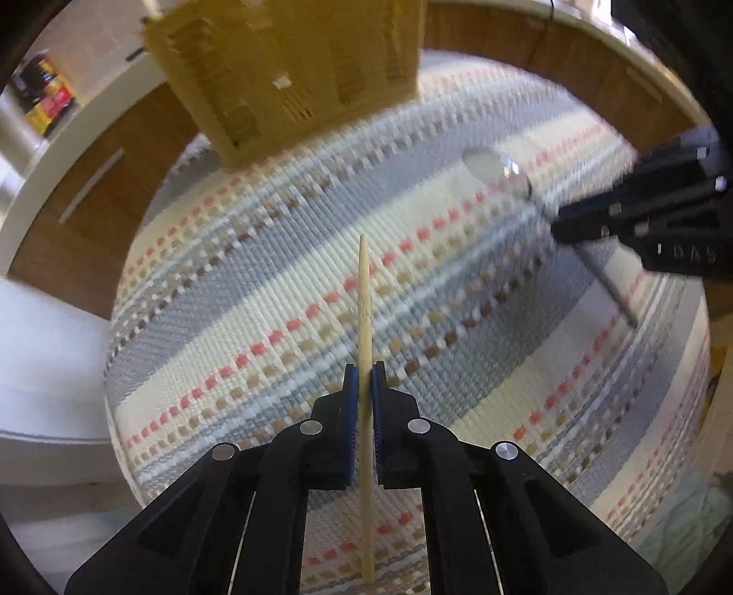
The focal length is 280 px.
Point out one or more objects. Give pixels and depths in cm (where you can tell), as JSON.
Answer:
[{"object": "yellow slotted plastic basket", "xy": [293, 68], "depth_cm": 11.4}, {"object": "white countertop", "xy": [27, 201]}, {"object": "slender pale wooden chopstick", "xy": [363, 293], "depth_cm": 14.3}]

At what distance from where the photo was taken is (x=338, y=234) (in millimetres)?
162

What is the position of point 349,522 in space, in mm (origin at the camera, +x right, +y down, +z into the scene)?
(-10, 117, 117)

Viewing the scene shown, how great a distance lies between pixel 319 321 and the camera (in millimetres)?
148

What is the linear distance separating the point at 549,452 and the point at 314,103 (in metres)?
0.259

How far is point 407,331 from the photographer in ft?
0.475

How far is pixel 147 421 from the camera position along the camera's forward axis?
13.5cm

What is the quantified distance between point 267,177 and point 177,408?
0.545 ft

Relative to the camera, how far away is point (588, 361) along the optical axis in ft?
0.433

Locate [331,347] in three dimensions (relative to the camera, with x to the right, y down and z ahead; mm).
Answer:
(-18, 23, 144)

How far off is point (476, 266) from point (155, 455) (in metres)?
0.240

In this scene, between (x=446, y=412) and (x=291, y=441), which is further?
(x=446, y=412)

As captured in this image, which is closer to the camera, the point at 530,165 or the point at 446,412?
the point at 446,412

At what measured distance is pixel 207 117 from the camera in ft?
0.390

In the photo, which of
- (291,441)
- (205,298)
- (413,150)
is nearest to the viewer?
(291,441)

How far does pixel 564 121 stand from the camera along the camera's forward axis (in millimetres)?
191

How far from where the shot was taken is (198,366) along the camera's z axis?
0.145 meters

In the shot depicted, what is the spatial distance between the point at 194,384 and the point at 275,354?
5.8cm
